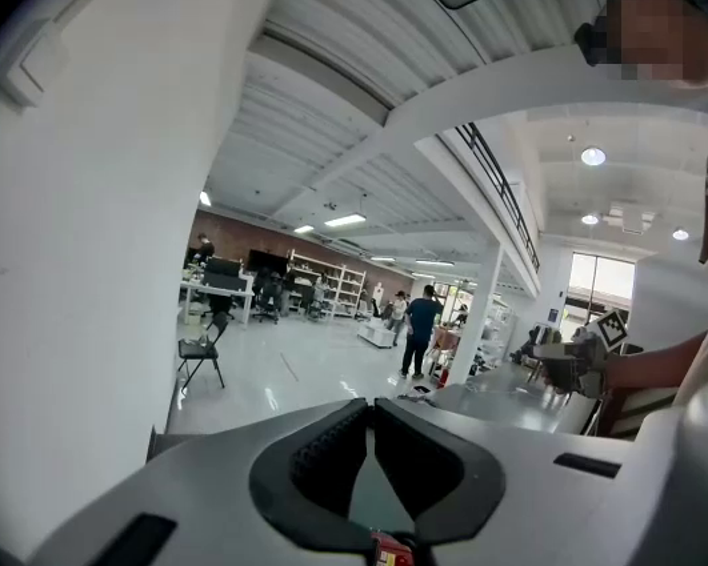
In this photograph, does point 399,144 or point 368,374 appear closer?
point 399,144

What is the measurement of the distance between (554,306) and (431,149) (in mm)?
7431

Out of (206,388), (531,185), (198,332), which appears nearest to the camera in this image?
(206,388)

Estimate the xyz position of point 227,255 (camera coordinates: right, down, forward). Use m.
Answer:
(-3.399, -0.792, 5.022)

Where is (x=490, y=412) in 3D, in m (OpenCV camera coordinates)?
(1.729, 1.643, 1.941)

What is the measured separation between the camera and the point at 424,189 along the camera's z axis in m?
2.599

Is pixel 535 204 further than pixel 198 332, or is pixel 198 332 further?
pixel 535 204

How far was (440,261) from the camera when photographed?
493.7 cm

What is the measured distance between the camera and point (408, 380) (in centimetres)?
325.7

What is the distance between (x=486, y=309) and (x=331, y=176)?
298.6 cm

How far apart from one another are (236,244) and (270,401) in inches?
179.22

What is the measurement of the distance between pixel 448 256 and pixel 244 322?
508.8 cm

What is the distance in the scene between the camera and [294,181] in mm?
3147

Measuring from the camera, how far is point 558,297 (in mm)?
5052

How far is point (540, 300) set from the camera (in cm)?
547.2

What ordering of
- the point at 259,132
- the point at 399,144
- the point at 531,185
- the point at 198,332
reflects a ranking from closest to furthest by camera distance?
the point at 399,144 < the point at 259,132 < the point at 198,332 < the point at 531,185

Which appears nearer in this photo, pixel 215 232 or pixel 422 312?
pixel 422 312

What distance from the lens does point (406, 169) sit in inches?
89.78

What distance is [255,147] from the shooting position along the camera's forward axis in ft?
7.715

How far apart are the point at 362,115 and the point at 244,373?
9.881ft

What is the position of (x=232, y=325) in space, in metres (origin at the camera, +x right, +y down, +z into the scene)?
(-2.595, 0.866, 3.935)

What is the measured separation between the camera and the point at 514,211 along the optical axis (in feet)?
11.304

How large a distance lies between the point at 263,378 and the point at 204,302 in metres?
2.512
